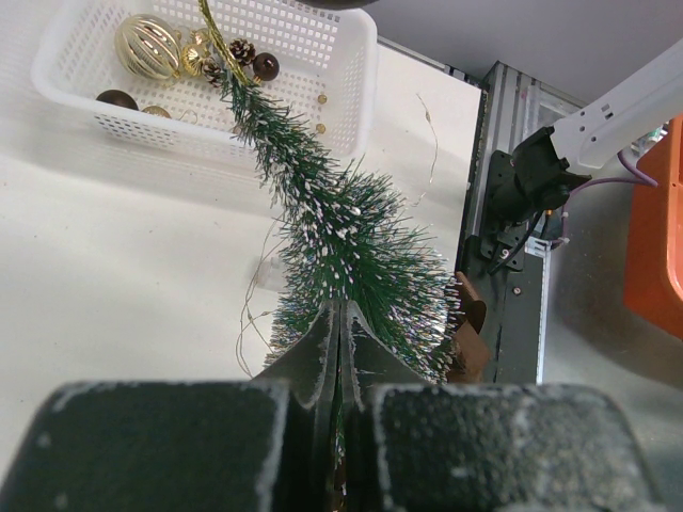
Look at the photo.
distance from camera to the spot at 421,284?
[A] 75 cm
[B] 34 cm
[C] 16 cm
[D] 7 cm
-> C
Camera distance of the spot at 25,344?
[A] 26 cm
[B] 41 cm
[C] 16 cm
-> B
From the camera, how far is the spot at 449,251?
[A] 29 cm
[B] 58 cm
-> B
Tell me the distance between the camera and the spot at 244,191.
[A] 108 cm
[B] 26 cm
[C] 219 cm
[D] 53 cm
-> D
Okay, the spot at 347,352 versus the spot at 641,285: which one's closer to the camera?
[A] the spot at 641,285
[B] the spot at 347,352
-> B
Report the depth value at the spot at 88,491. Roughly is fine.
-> 3 cm.
